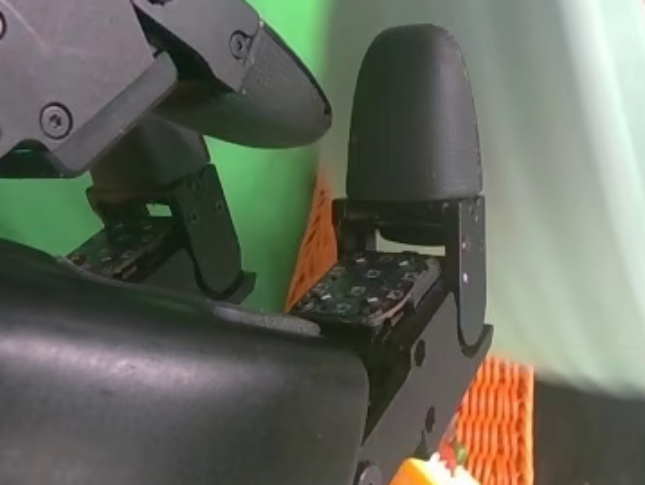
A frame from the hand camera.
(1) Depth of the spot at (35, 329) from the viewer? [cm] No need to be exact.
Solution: The spot at (35, 329) sits about 7 cm away.
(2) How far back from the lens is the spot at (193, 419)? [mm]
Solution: Approximately 83 mm.
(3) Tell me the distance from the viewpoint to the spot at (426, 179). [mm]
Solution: Its depth is about 146 mm.
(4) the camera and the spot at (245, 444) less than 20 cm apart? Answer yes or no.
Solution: Yes
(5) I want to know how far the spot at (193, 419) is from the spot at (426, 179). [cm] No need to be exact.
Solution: 8 cm
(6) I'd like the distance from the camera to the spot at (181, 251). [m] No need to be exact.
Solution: Maybe 0.18 m.
